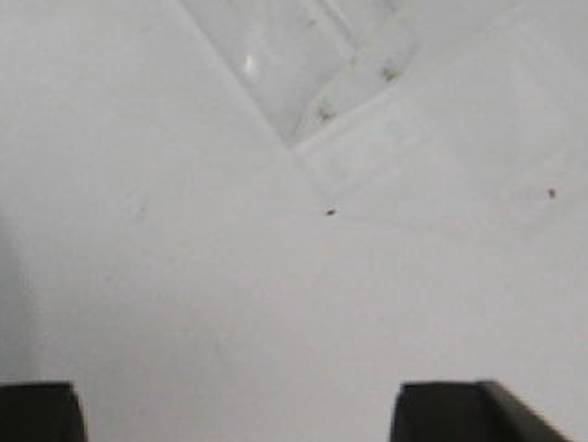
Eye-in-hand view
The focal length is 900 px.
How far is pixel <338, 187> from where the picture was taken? Roughly 34.4 cm
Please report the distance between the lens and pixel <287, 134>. Roughly 34.7 cm
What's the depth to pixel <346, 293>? Roughly 33.0 cm
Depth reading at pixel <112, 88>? Roughly 34.0 cm
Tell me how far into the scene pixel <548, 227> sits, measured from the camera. Roughly 35.3 cm
